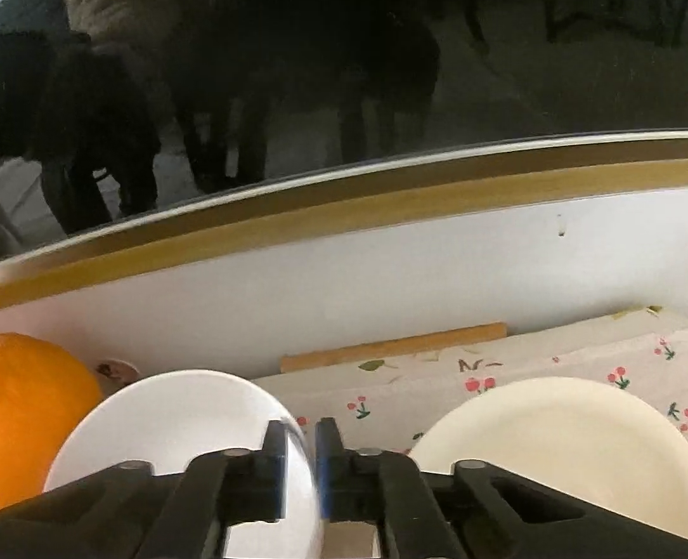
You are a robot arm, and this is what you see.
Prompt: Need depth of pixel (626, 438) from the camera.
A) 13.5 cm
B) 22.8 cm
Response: A)

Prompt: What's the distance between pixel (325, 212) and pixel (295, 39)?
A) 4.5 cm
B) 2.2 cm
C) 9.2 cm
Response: C)

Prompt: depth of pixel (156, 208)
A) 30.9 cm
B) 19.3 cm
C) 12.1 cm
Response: C)

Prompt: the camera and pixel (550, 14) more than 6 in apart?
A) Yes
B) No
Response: B)

